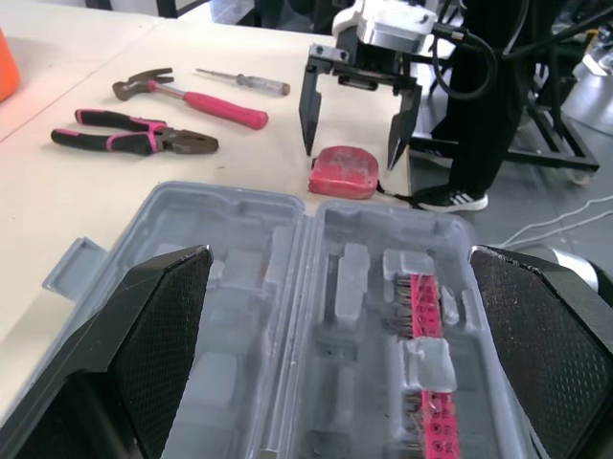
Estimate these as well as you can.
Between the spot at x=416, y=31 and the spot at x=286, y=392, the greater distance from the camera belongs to the spot at x=416, y=31.
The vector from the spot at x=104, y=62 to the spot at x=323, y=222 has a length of 0.41 m.
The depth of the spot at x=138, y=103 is 0.42 m.
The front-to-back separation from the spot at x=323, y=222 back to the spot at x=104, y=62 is 0.22 m.
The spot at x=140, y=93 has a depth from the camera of 0.44 m.
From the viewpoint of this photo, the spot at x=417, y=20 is 0.25 m away.
